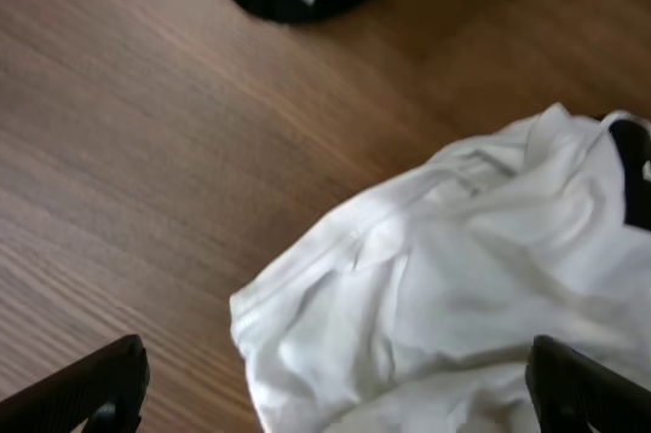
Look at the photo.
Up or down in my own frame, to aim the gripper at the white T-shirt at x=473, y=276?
It's down in the gripper's frame.
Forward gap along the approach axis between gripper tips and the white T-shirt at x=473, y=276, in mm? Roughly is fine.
About 92 millimetres, forward only.
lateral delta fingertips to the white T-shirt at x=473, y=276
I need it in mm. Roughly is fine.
Maybe 67 millimetres right.
